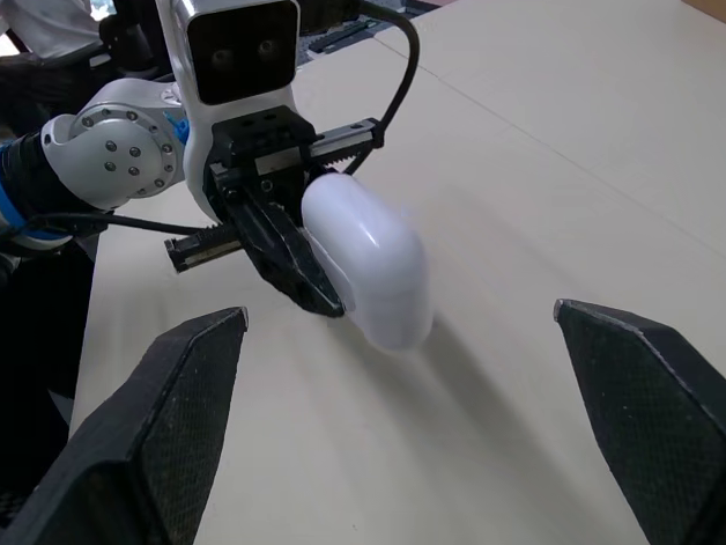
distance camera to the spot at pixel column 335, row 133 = 21.1 cm.
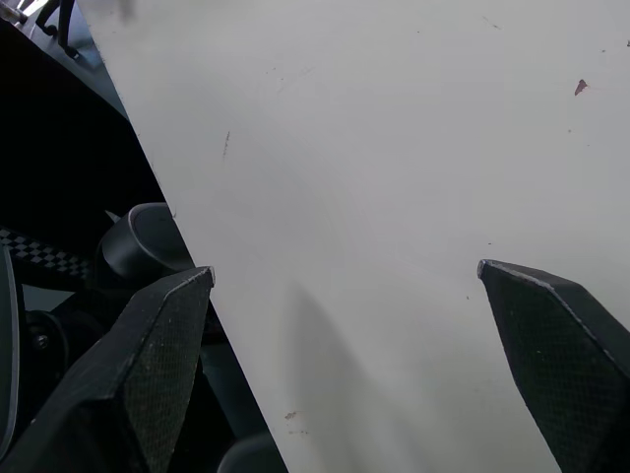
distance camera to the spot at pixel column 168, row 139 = 21.3 cm.
